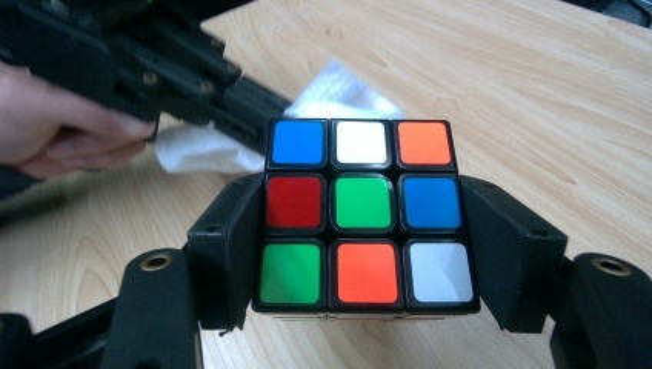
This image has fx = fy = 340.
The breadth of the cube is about 0.048m.
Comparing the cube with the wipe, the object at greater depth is the wipe.
